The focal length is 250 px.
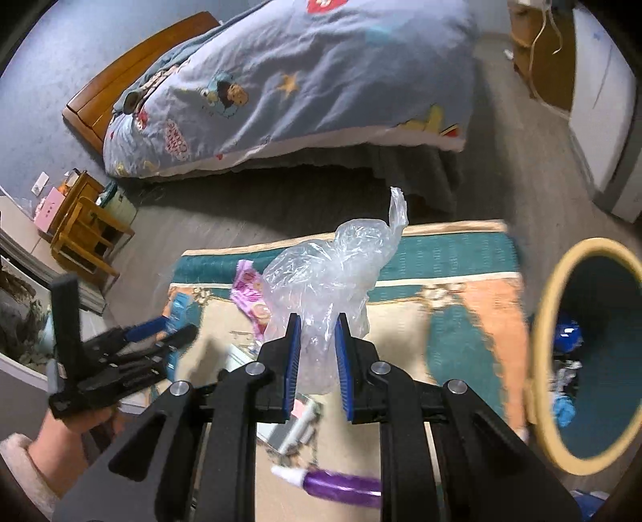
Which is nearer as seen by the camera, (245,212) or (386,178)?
(386,178)

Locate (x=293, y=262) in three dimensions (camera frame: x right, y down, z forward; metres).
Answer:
(-0.015, 0.000, 0.149)

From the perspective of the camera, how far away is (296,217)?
685mm

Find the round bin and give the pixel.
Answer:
(550,305)

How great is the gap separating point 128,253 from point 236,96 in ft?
3.678

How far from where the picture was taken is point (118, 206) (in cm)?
112.4

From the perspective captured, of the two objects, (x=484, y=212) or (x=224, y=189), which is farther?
(x=224, y=189)

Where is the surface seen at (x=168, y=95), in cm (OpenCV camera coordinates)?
(-45.7, -51.2, 52.0)

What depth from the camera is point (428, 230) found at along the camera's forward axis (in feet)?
0.867

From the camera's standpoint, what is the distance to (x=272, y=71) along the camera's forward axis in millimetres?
328

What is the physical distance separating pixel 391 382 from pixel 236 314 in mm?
279

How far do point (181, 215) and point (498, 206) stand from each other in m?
1.158

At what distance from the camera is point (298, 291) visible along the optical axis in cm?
13.4

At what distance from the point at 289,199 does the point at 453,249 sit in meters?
0.573

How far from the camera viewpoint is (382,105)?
25.5 cm

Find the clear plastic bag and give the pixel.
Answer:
(329, 281)

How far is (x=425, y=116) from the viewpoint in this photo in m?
0.234

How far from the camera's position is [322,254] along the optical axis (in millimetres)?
144

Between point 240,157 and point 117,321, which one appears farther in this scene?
point 117,321
